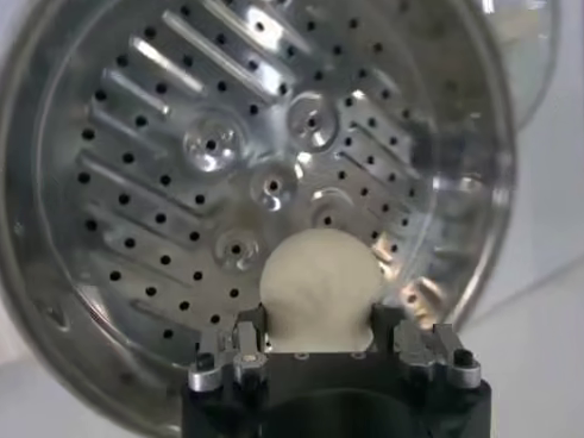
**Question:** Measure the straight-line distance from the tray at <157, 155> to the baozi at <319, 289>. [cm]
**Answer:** 13 cm

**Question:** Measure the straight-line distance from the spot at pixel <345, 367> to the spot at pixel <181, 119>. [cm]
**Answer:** 17 cm

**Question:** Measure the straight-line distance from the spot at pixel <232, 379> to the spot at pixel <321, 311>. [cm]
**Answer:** 8 cm

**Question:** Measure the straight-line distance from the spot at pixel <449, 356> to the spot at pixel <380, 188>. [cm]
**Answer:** 17 cm

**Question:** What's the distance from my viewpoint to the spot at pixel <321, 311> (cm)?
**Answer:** 22 cm

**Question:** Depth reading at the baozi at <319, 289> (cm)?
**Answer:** 23 cm

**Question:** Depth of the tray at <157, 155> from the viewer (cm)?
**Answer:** 24 cm

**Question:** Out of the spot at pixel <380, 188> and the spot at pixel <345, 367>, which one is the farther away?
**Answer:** the spot at pixel <380, 188>

